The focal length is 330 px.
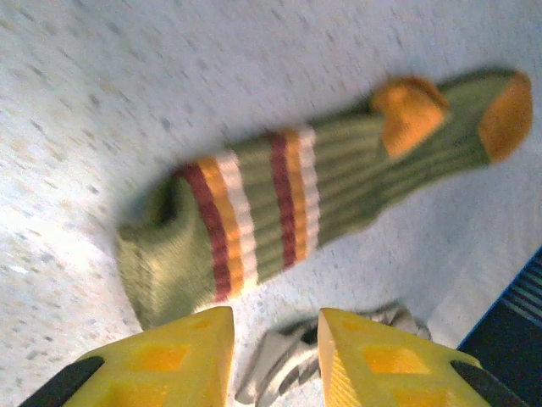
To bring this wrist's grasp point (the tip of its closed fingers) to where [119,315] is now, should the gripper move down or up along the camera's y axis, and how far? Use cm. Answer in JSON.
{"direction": "down", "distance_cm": 2.4}

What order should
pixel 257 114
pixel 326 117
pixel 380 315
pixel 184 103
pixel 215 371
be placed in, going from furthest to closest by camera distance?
pixel 380 315 → pixel 326 117 → pixel 257 114 → pixel 184 103 → pixel 215 371

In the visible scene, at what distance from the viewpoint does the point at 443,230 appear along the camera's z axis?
13.63 inches

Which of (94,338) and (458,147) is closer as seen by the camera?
(94,338)

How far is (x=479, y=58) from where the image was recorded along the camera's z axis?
0.241m

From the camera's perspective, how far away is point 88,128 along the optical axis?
123 mm

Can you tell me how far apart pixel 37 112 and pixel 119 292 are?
9.1cm

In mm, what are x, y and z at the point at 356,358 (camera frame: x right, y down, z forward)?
(17, 30, 64)

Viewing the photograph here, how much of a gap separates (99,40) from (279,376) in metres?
0.252

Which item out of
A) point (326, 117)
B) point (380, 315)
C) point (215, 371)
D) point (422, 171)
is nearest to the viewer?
point (215, 371)

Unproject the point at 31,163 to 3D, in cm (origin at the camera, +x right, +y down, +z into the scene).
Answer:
(-8.7, -1.4, 11.8)

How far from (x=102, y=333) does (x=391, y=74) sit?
21.8 cm

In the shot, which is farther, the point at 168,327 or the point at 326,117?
the point at 326,117

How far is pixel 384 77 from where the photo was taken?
19.6 cm

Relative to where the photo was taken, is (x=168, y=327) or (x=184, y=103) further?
(x=184, y=103)

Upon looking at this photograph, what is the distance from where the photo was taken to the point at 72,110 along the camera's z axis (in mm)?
118

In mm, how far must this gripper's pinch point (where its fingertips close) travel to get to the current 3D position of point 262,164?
88

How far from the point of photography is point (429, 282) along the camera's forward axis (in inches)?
15.53

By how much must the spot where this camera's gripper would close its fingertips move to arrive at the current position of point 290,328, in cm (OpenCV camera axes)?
(1.4, 6.8, 17.4)

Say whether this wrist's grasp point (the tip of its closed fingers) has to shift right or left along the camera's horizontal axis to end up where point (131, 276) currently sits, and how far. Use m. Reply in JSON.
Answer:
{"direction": "left", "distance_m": 0.062}

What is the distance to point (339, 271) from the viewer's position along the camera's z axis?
269 mm

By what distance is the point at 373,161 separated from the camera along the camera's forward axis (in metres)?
0.206

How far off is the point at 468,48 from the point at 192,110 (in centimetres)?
20.5

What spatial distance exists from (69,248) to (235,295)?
0.092 m

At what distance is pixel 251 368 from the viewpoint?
10.16 inches

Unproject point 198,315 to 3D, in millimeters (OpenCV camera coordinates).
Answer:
(-18, 28, 83)

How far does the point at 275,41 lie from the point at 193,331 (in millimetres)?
127
